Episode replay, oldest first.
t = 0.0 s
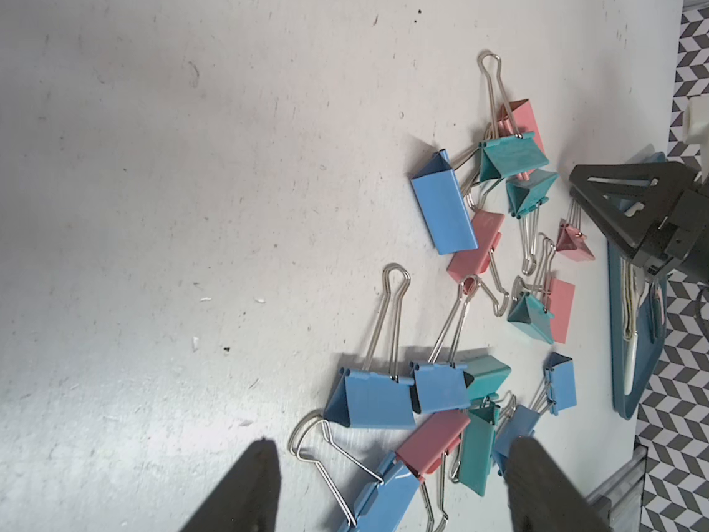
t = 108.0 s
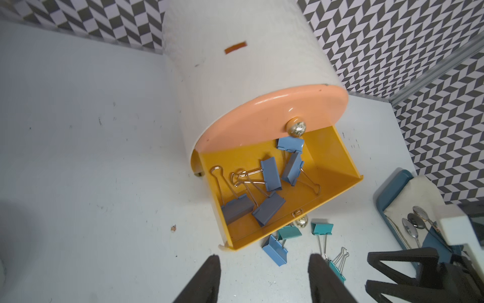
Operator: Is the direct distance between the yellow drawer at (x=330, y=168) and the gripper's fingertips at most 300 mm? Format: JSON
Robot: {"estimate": true}
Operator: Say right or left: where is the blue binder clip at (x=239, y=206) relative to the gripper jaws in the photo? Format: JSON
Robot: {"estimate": "left"}
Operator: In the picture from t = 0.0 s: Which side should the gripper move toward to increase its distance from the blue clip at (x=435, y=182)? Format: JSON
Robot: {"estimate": "left"}
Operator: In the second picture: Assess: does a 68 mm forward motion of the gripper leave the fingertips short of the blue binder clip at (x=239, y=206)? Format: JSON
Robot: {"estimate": true}
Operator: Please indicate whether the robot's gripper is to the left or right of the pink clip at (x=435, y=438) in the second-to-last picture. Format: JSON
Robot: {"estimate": "left"}
